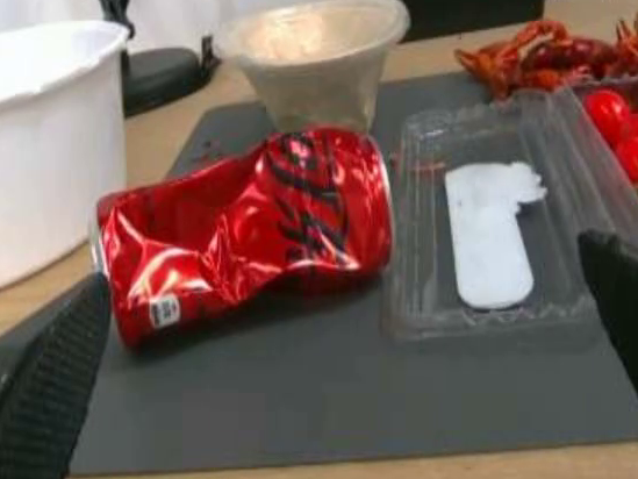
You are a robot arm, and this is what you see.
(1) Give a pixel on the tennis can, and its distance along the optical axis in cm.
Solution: I can't find the tennis can in this picture.
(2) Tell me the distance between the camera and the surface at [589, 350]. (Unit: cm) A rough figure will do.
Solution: ~23 cm
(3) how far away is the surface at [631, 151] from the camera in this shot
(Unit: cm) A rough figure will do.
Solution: ~31 cm
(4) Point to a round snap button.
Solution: I can't see the round snap button here.
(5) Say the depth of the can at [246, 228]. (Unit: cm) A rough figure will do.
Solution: ~27 cm
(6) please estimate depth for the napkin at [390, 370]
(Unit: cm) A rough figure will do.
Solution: I can't answer that: there isn't a napkin in the photo.
